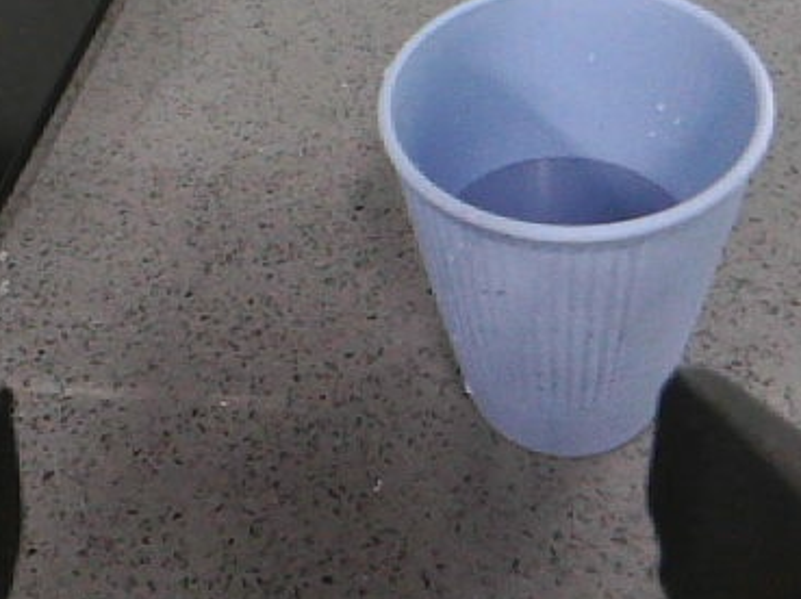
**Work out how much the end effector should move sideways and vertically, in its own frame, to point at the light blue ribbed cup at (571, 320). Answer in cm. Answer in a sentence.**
Go 5.0 cm right and 3.8 cm down.

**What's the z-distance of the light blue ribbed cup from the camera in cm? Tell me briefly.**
Approximately 22.5 cm.

